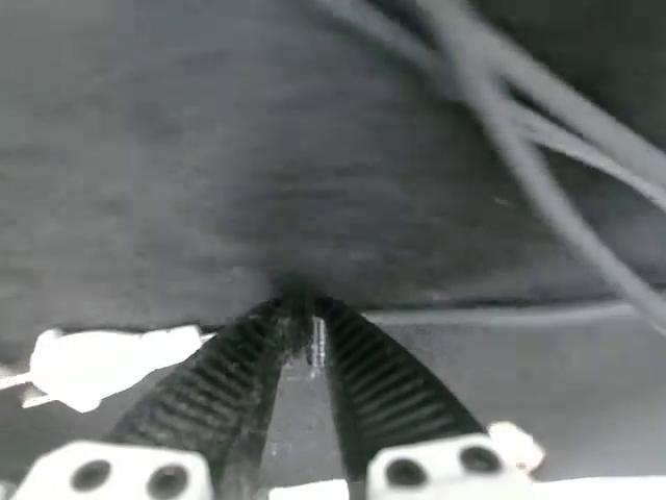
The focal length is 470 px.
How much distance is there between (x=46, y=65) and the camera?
7.4 centimetres

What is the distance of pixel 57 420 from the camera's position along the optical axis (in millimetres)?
163

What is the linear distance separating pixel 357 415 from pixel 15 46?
84 mm

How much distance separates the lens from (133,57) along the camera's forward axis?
74mm

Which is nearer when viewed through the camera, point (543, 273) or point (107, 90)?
point (107, 90)

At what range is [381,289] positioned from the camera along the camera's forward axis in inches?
4.80

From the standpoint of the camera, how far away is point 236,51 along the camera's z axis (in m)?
0.07

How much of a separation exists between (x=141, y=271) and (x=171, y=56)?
0.05 m

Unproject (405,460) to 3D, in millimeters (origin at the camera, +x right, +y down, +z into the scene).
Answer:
(10, 35, 78)

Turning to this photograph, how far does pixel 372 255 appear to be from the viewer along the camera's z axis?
11.2 centimetres

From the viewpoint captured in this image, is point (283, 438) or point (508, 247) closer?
point (508, 247)

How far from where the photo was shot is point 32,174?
89mm

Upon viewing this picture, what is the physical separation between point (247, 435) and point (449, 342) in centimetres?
7.3

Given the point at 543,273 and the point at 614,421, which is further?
the point at 614,421

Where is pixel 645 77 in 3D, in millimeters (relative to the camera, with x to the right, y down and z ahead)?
(53, -31, 83)

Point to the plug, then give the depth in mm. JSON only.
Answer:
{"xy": [104, 366], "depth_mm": 139}

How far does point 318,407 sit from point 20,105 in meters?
0.13

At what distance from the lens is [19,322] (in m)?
0.12
